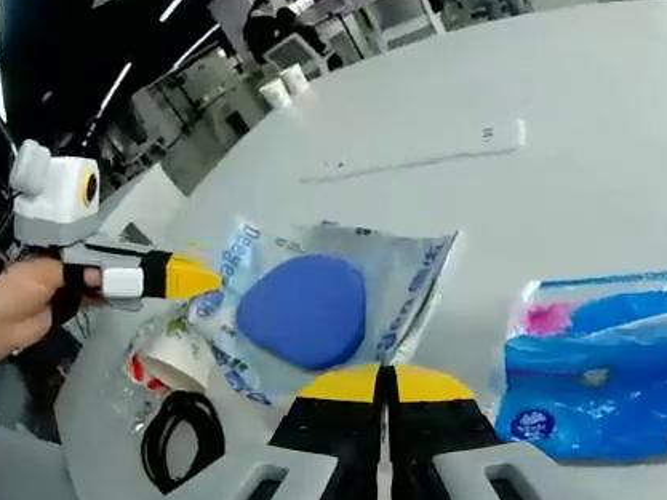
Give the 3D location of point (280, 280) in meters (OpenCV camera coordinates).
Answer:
(-0.037, 0.022, 0.237)

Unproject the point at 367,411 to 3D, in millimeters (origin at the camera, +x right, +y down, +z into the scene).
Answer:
(8, 44, 84)

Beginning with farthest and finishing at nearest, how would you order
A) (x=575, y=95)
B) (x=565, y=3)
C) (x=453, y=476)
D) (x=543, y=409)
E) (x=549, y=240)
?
(x=565, y=3) → (x=575, y=95) → (x=549, y=240) → (x=543, y=409) → (x=453, y=476)

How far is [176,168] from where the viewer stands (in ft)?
13.88

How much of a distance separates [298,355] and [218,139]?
15.459ft

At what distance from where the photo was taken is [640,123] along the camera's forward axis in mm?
202

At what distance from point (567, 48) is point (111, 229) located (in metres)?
2.18

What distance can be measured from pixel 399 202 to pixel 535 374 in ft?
0.71

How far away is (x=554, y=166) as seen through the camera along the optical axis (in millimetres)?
238

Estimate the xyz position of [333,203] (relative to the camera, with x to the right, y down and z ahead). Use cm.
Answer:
(0.0, -5.3, 38.5)

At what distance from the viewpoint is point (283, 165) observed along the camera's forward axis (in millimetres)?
563

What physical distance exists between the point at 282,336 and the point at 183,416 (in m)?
0.16

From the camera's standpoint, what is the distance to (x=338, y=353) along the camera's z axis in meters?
0.18

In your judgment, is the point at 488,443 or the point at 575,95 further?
the point at 575,95

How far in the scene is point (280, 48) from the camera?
245.5 centimetres

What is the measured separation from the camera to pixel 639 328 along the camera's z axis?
0.330 feet

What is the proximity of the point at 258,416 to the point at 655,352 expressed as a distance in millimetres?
256

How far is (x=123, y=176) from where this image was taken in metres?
4.21

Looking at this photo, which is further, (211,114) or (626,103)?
(211,114)

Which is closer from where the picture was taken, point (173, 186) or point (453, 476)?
point (453, 476)

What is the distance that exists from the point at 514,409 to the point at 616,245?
0.423ft

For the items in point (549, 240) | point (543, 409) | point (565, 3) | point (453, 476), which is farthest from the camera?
point (565, 3)

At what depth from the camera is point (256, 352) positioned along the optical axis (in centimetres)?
21.3
